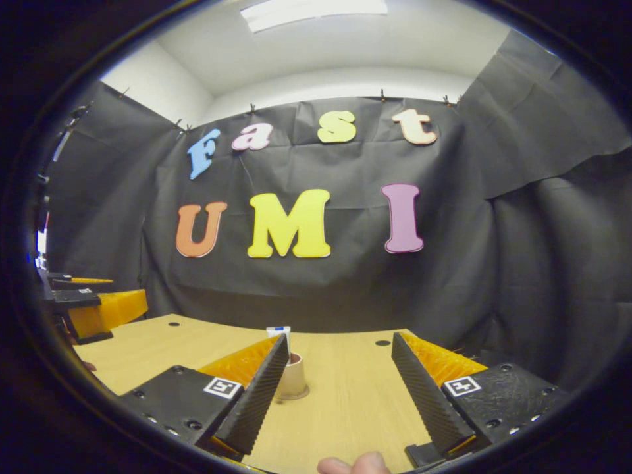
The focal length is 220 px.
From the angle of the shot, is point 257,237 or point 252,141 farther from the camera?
point 252,141

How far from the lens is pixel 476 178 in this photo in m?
0.73

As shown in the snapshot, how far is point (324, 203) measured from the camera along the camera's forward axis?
83.3 cm

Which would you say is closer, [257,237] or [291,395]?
[291,395]

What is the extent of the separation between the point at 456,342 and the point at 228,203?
121.9 centimetres

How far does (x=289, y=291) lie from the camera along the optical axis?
30.14 inches

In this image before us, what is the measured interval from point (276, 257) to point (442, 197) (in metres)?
0.73

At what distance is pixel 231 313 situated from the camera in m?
0.78

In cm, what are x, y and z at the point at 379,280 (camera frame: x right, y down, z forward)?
(22.8, 18.0, 72.3)

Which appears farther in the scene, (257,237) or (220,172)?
(220,172)

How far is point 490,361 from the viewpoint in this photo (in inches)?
19.27

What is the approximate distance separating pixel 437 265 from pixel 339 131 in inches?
33.13

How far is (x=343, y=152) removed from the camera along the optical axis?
0.89 metres

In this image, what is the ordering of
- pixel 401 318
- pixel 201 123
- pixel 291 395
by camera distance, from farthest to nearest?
1. pixel 201 123
2. pixel 401 318
3. pixel 291 395

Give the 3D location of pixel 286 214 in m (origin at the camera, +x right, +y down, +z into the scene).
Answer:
(-0.123, -0.102, 0.850)

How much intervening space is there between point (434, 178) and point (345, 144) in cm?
44.1

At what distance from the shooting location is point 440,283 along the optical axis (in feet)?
2.23

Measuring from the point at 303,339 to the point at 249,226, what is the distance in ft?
1.81

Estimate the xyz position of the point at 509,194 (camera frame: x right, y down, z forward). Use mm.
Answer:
(761, -206, 559)

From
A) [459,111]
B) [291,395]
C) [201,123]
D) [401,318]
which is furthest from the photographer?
[201,123]

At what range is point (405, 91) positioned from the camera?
99.7cm

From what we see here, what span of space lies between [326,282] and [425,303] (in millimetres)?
392

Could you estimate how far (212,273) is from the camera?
826 mm
